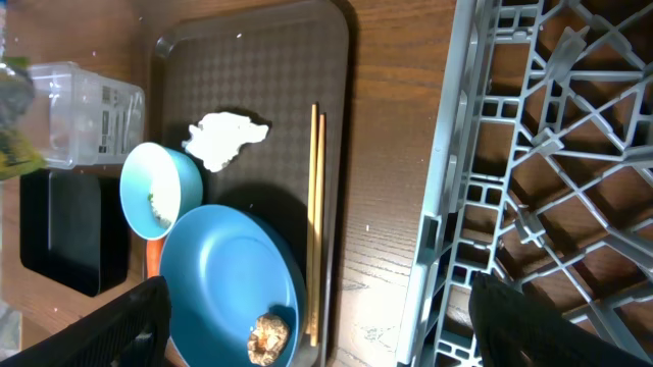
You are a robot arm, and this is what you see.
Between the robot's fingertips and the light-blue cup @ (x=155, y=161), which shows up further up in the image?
the light-blue cup @ (x=155, y=161)

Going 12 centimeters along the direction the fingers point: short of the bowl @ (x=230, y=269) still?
yes

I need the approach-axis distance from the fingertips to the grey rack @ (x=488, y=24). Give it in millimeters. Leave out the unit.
179

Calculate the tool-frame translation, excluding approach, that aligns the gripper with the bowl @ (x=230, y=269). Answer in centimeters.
left 11.4, then down 19.1

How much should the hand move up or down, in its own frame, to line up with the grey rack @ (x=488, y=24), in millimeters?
up 76

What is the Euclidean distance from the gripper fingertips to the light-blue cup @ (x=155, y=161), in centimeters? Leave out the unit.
40.1

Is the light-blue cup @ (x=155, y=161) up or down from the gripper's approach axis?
down

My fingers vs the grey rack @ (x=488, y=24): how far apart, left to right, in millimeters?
right 112

